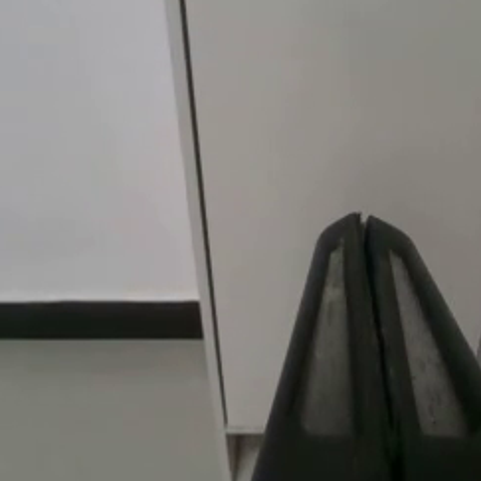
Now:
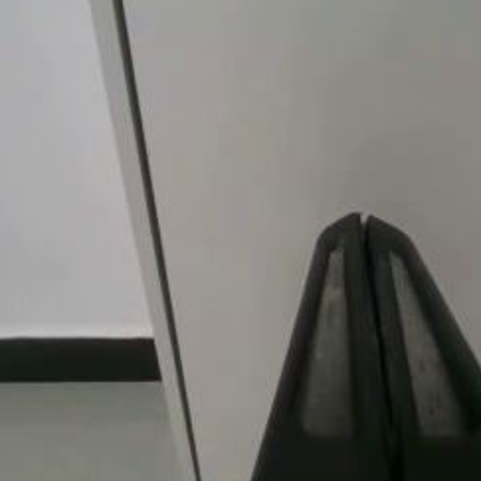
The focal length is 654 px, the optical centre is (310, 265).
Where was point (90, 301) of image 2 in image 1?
[132, 269]
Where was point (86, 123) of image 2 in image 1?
[138, 127]
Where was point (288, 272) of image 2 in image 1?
[301, 230]
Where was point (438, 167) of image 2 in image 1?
[396, 162]
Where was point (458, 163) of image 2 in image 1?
[409, 160]
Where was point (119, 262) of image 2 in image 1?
[158, 237]
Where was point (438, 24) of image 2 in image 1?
[394, 78]
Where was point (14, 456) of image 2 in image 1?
[71, 393]
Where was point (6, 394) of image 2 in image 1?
[61, 347]
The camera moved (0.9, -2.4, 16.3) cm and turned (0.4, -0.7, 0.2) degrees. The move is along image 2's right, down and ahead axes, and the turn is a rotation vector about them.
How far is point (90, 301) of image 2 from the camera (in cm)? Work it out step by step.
In image 1: (132, 269)
Lens distortion: small
Without the rotation = (132, 269) rotated by (-0.4, 0.7, -0.2) degrees = (141, 274)
Parallax in x = 141 - 90 = 51 px
Pixels from centre = 141 - 310 = -169 px
Depth = (focal length * move right - pixels from centre * move ahead) / parallax = (654 * 0.9 - (-169) * 16.3) / 51 = (588.6 - (-2754.7)) / 51 = 3343.3 / 51 = 65.6 cm
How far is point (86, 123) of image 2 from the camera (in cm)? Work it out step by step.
In image 1: (138, 127)
Lens distortion: small
Without the rotation = (138, 127) rotated by (-0.4, 0.7, -0.2) degrees = (146, 133)
Parallax in x = 146 - 86 = 60 px
Pixels from centre = 146 - 310 = -164 px
Depth = (focal length * move right - pixels from centre * move ahead) / parallax = (654 * 0.9 - (-164) * 16.3) / 60 = (588.6 - (-2673.2)) / 60 = 3261.8 / 60 = 54.4 cm
